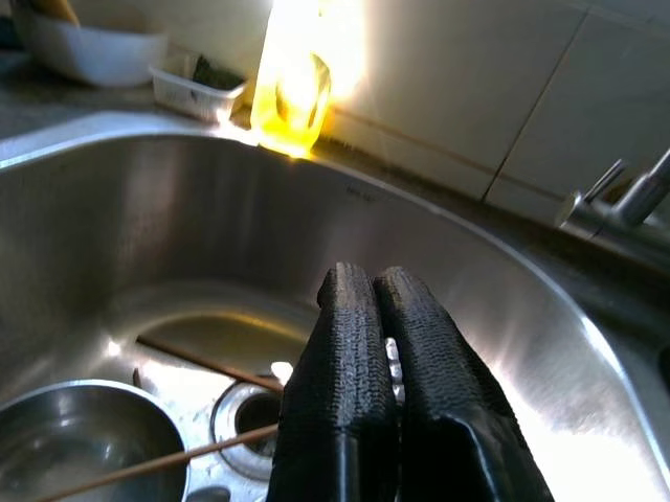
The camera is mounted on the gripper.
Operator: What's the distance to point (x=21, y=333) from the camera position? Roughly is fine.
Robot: Depth: 328 mm.
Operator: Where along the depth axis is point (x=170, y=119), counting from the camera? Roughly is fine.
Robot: 401 mm from the camera.
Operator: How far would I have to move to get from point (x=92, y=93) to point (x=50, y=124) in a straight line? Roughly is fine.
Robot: Approximately 80 mm.
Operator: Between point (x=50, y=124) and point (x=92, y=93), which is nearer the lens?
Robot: Point (x=50, y=124), by the look of it.
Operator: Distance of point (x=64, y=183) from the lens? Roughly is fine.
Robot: About 317 mm from the camera.
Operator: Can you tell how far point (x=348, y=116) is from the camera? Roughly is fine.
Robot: Point (x=348, y=116) sits about 454 mm away.
